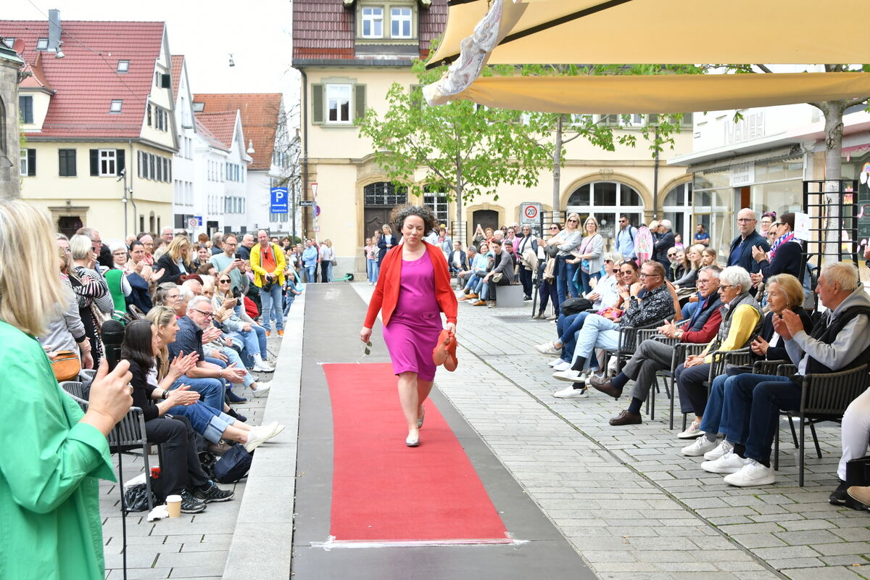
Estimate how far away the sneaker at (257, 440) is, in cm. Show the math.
Edge pixels: (247, 451), (273, 428)
Physical span parallel to the image plane ≈ 24.0 cm
Span in the image = sqrt((273 - 247)^2 + (451 - 428)^2) = 35 px
Focal length ≈ 1160 px
Depth = focal length * physical span / span in the image = 1160 * 24.0 / 35 = 795.4 cm
